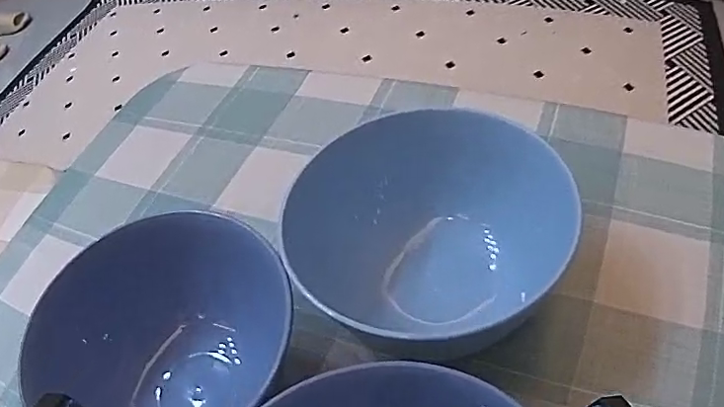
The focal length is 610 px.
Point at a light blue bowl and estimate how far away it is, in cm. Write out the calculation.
Position in the image: (430, 226)
Endpoints: (357, 331), (503, 119)
Size in pixels = √((503 - 357)² + (331 - 119)²) = 257 px
Actual size ≈ 17.4 cm
Depth = focal length × actual size / size in pixels = 610 × 17.4 / 257 = 41.3 cm
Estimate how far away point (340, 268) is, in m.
0.40
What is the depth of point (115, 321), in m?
0.41
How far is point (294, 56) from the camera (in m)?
1.58
